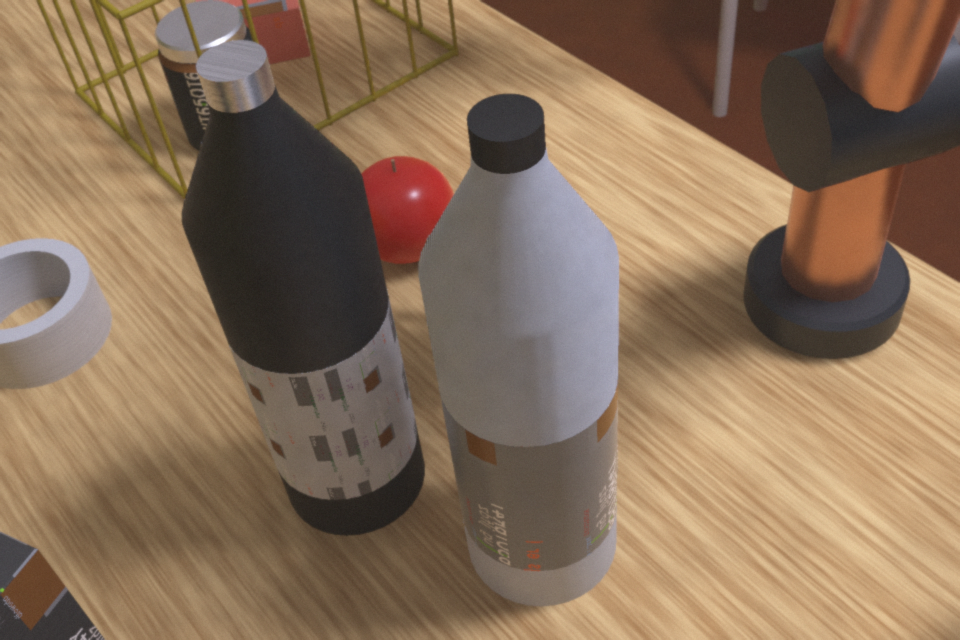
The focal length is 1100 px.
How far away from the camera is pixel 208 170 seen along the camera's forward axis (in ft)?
1.60

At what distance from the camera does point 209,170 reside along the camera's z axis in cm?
48.8

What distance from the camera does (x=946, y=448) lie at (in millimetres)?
671

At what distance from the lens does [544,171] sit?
17.10 inches

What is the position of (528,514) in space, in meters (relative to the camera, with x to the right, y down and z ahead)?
(0.024, 0.098, 0.553)

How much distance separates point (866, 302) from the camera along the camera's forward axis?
0.71 metres

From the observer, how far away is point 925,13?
53.8cm

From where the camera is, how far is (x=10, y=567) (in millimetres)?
474

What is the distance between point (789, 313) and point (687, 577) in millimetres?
190

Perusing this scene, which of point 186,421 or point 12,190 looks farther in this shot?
point 12,190

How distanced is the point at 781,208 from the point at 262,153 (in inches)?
18.58

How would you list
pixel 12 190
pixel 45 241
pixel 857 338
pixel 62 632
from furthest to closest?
pixel 12 190
pixel 45 241
pixel 857 338
pixel 62 632

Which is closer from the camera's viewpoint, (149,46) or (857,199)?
(857,199)

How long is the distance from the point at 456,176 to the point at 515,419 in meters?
0.42

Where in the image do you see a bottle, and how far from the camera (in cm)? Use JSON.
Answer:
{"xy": [526, 361], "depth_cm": 46.4}

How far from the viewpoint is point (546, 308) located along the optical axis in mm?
449

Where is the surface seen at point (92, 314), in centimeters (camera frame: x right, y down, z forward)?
(-27.2, -0.4, 77.3)

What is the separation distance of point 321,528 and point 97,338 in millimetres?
240
